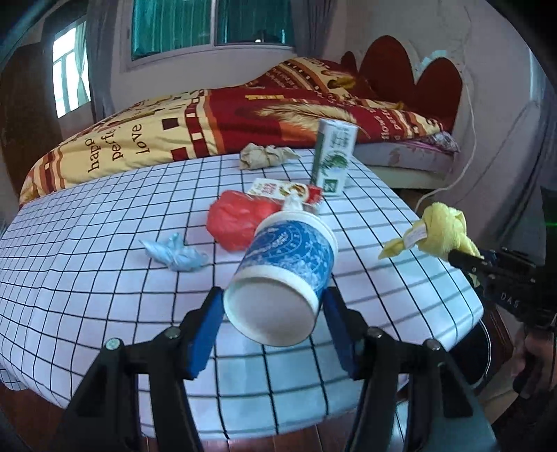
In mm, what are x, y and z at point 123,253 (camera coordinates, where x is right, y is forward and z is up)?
(-221, 259, -25)

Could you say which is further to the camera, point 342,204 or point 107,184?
point 107,184

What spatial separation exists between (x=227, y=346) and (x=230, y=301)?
98 mm

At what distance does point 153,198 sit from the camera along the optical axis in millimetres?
365

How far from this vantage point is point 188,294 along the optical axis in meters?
0.22

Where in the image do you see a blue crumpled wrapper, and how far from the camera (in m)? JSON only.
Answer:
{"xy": [178, 252], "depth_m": 0.228}

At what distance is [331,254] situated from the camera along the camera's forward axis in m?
0.14

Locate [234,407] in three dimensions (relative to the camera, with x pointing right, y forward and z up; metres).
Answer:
(-0.032, 0.136, -0.146)

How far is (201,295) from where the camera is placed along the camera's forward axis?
8.68 inches

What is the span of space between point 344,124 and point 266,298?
29.7 centimetres

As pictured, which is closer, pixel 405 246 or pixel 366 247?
pixel 405 246

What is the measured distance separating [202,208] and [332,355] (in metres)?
0.29

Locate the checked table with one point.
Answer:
(87, 278)

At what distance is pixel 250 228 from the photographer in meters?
0.25

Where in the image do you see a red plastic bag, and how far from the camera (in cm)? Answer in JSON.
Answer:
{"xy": [237, 219], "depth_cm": 24.4}

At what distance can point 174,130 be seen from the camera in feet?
1.54

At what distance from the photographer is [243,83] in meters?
1.55

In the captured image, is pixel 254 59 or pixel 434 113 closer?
pixel 434 113

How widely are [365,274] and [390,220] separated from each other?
13.7cm

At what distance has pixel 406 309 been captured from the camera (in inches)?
7.89
